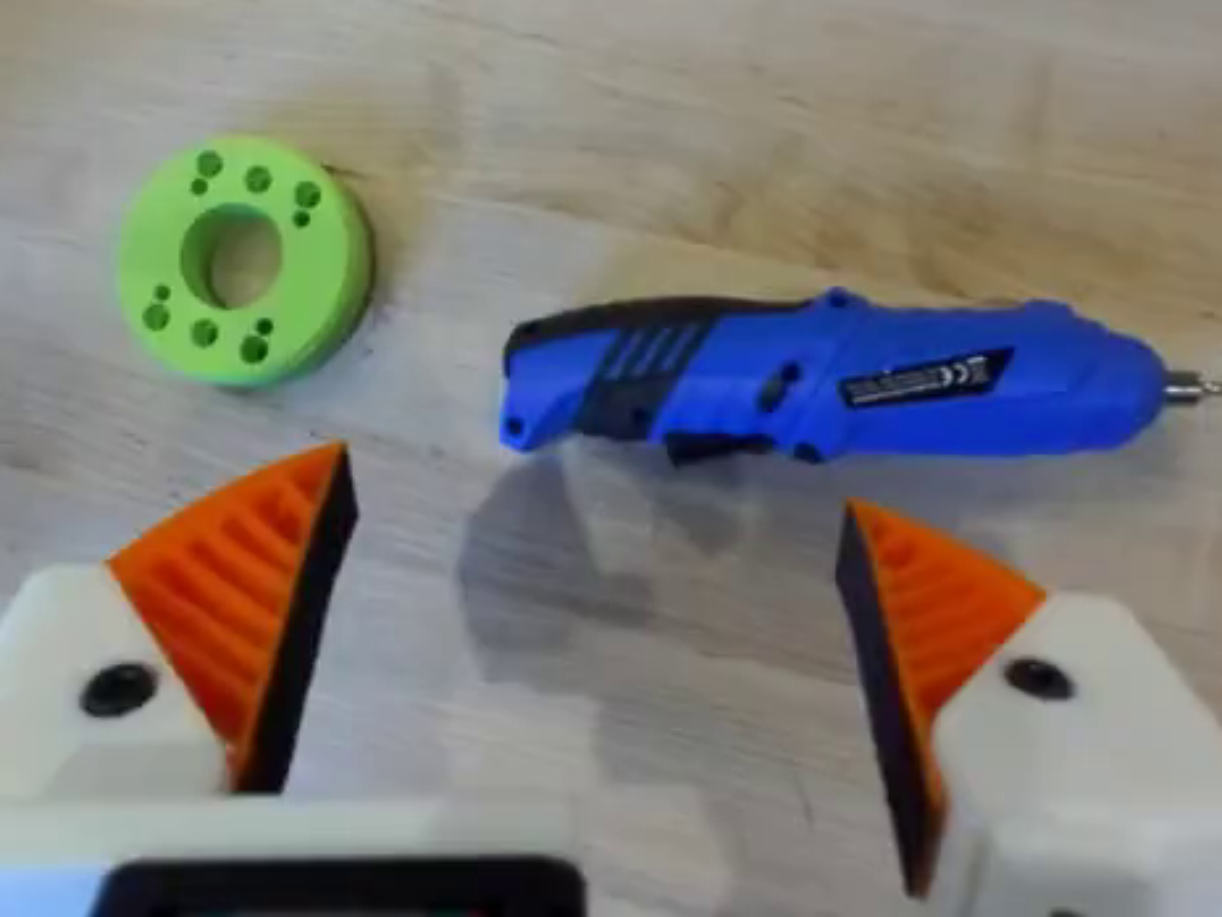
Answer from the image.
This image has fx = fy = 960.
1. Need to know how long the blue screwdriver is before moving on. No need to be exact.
194 millimeters
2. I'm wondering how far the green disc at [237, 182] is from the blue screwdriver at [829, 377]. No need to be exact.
214 millimeters
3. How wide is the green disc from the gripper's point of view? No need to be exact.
90 millimeters
